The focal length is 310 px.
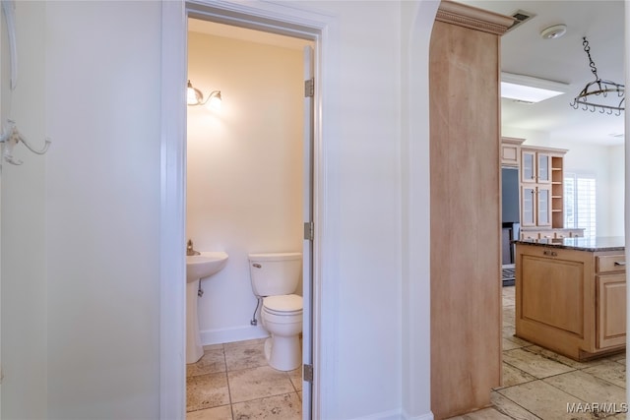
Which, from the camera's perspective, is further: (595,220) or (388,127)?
(595,220)

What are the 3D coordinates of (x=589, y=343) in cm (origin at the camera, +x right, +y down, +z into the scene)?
(204, 100, 230)

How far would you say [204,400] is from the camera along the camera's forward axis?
1.87m

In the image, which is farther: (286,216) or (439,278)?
(286,216)

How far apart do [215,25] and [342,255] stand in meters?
2.20

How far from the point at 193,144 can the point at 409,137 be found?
6.06ft

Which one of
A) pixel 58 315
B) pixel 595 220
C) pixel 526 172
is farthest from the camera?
pixel 595 220

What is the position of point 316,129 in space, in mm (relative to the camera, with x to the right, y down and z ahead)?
(7, -402, 1542)

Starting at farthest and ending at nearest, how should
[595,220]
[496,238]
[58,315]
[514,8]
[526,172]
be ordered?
[595,220] → [526,172] → [514,8] → [496,238] → [58,315]

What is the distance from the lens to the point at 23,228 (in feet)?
3.49

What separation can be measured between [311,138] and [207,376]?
177 cm

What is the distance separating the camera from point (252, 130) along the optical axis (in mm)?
2768

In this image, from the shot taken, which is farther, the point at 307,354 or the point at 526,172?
the point at 526,172

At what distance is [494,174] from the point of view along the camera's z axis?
184 cm

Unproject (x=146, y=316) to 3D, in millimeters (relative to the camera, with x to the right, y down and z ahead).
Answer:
(-696, 438, 1277)

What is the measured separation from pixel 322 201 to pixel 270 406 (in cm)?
128

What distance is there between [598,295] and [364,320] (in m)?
1.96

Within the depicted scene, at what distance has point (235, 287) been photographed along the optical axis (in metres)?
2.73

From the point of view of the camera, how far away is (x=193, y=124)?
8.54 feet

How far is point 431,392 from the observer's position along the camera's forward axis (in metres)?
1.67

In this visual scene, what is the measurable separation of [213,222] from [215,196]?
9.1 inches

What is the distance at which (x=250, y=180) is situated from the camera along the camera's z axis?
2.78 m

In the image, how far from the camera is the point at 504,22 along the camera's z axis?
183 cm
